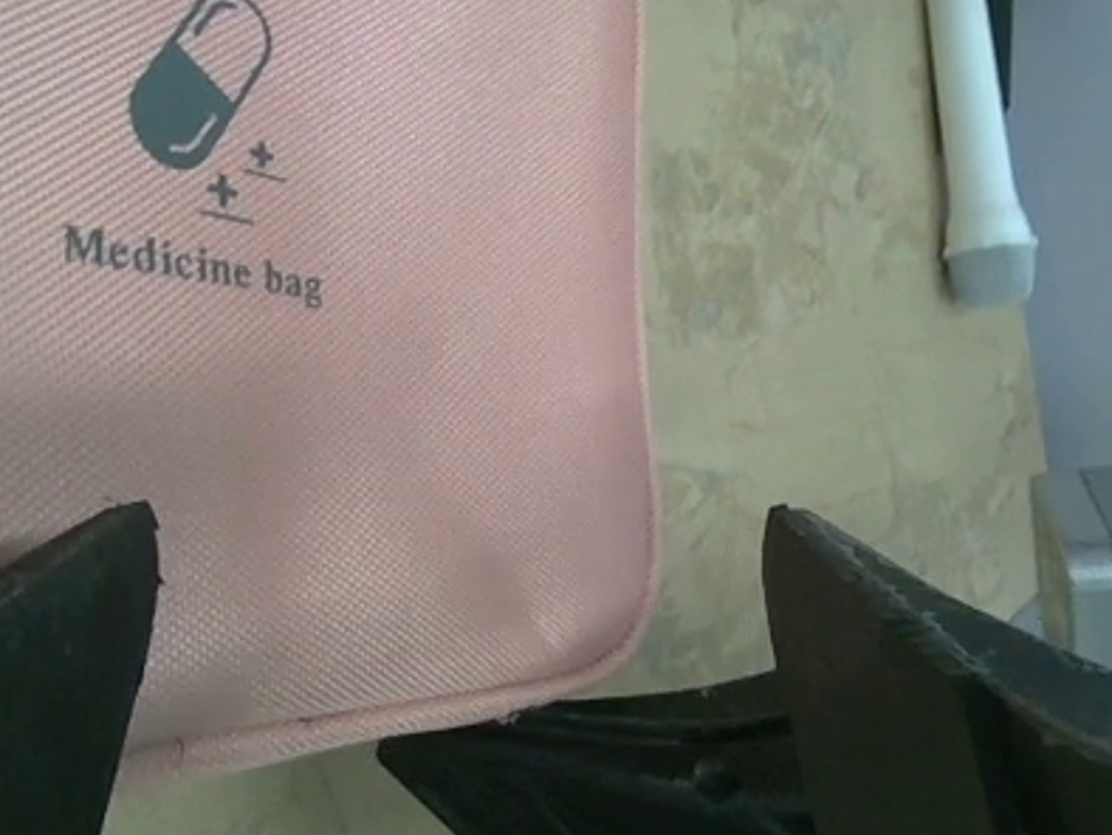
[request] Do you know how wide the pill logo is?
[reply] about 1.6 cm
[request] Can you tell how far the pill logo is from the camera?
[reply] about 18.9 cm
